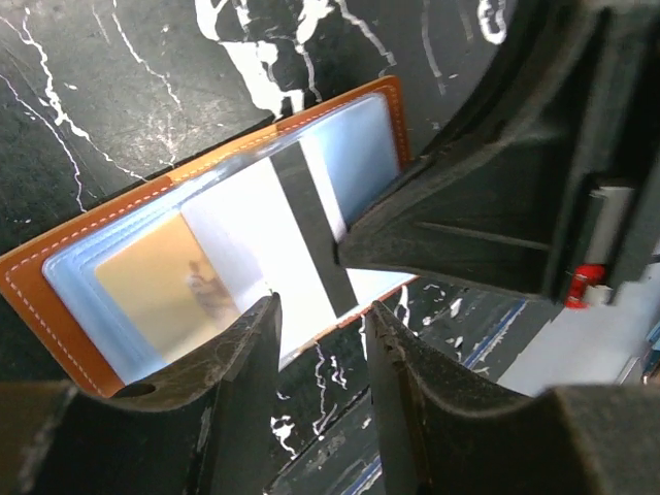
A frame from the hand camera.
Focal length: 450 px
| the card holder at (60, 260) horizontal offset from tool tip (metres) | left 0.077 |
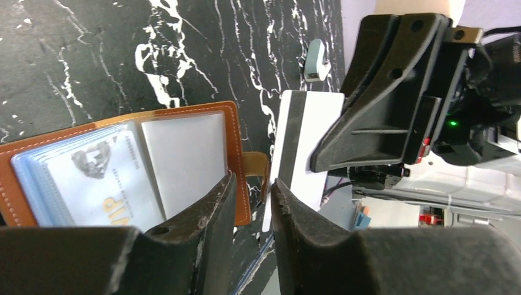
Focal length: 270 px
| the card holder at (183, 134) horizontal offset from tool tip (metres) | left 0.050 |
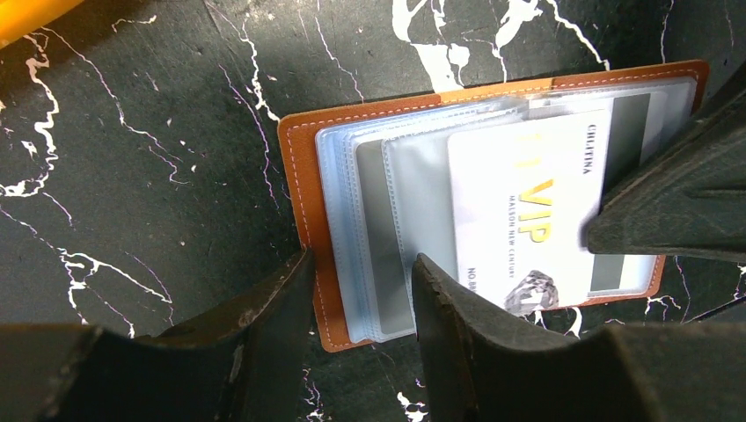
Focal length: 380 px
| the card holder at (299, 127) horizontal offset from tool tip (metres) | left 0.021 |
